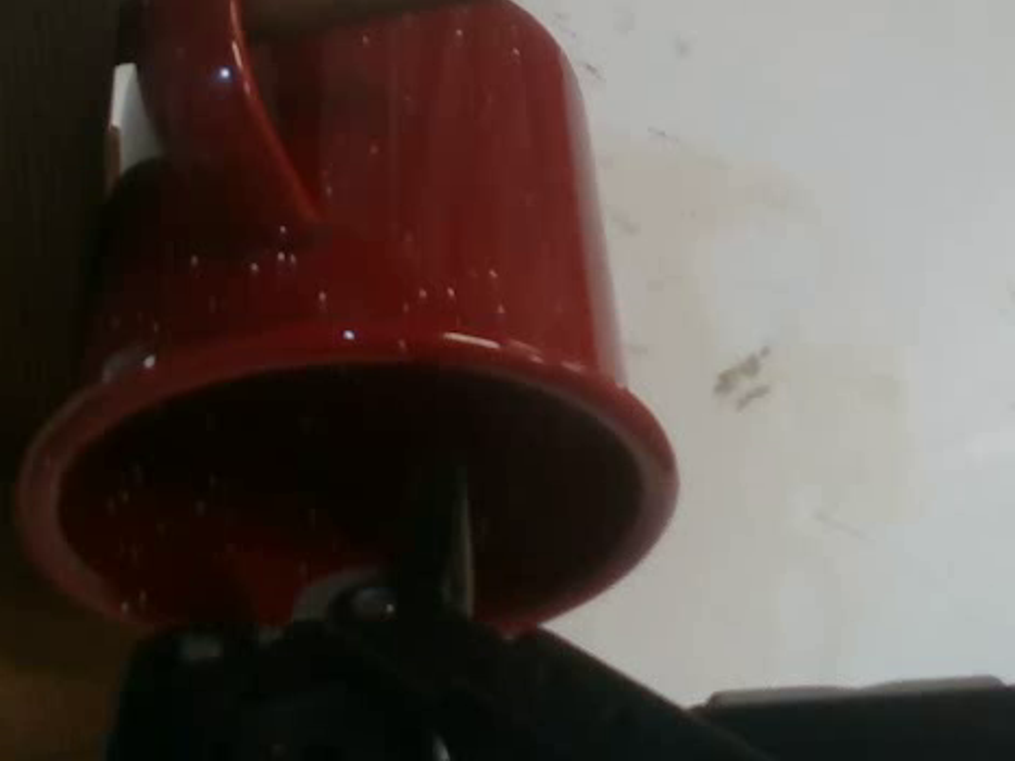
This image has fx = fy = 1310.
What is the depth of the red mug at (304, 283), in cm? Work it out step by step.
Real size ≈ 8.1 cm
Endpoints: (102, 236), (619, 357)
Size in pixels = √((619 − 102)² + (357 − 236)²) = 531 px
Distance = focal length × real size / size in pixels = 1310 × 8.1 / 531 = 20.0 cm
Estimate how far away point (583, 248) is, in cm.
22.2
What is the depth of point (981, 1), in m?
0.492
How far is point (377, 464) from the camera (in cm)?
25.7
